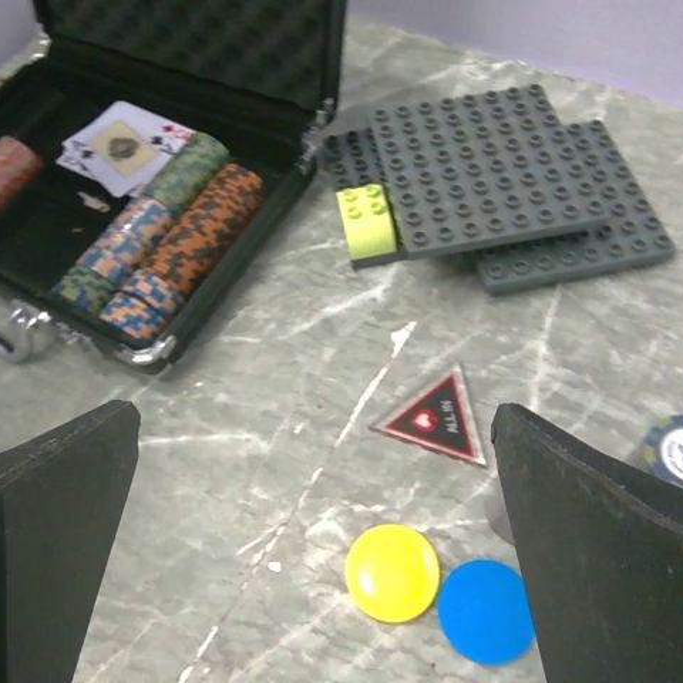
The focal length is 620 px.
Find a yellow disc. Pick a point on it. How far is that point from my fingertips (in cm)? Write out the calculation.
Where the fingertips would meet: at (311, 416), depth ≈ 14.9 cm
Yellow disc: at (393, 572), depth ≈ 32.9 cm
Forward = object depth − fingertip depth = 32.9 − 14.9 = 18.0 cm
Right of the fingertips ≈ 3.7 cm
Down from the fingertips ≈ 10.6 cm
Distance = √(forward² + right² + down²) = √(18.0² + 3.7² + 10.6²) = 21.2 cm
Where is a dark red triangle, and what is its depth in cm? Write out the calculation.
Pixel: (431, 420)
Edge pixels: (393, 437), (473, 415)
Apparent size = √((473 − 393)² + (437 − 415)²) = 83 px
Physical size ≈ 5.0 cm
Depth = focal length × physical size / apparent size = 620 × 5.0 / 83 = 37.3 cm
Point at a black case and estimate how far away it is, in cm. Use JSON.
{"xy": [225, 64], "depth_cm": 47.9}
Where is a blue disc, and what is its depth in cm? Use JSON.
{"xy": [485, 618], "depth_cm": 31.3}
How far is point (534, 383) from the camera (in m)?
0.38
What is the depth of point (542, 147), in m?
0.41
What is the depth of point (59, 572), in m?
0.11
